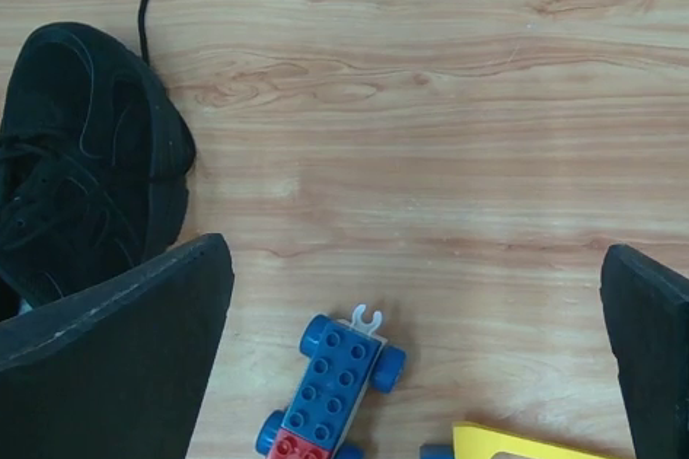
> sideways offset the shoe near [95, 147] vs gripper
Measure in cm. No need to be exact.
Approximately 20 cm left.
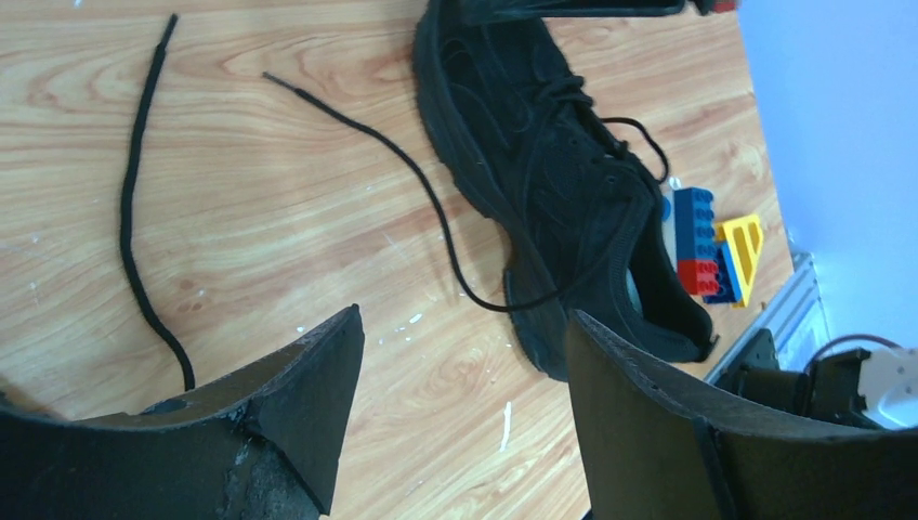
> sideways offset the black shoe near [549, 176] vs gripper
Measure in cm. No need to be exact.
Approximately 5 cm right.
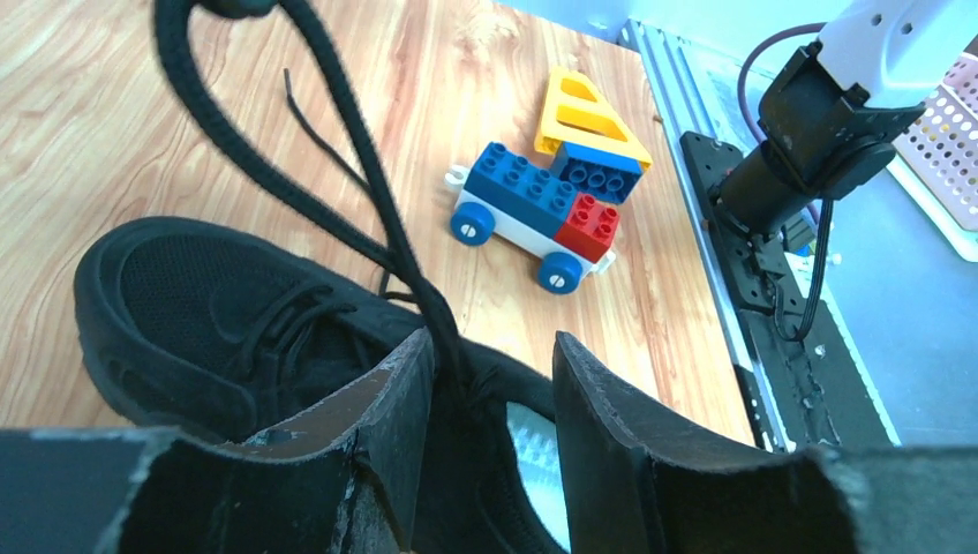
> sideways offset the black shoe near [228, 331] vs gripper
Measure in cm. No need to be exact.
Approximately 9 cm left.
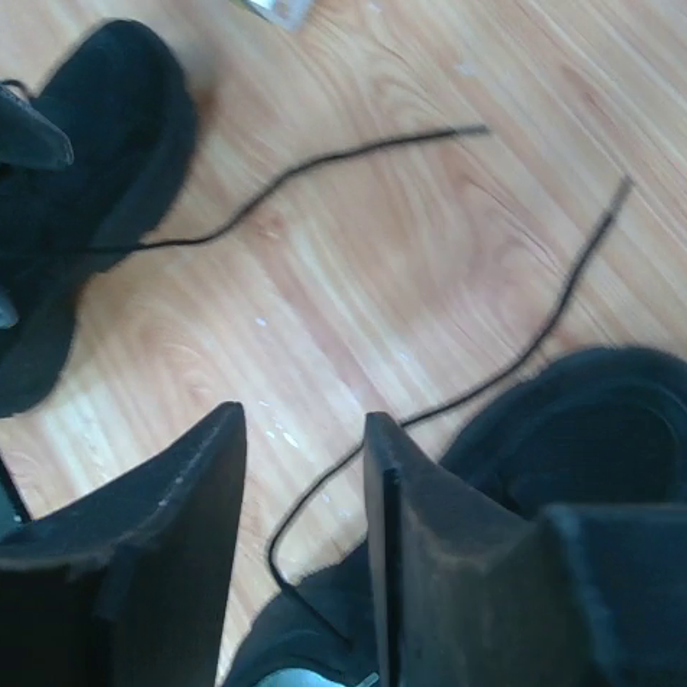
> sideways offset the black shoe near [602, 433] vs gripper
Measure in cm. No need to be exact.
Approximately 11 cm right.
